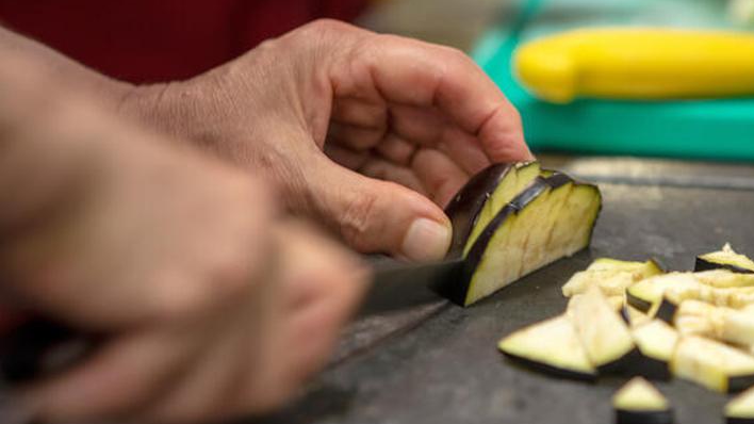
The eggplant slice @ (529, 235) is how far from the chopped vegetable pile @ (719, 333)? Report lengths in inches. 3.2 in
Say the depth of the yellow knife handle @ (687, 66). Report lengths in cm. 77.2 cm
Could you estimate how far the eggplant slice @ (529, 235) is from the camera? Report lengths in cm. 61.8 cm
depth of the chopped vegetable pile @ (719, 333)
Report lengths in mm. 572 mm
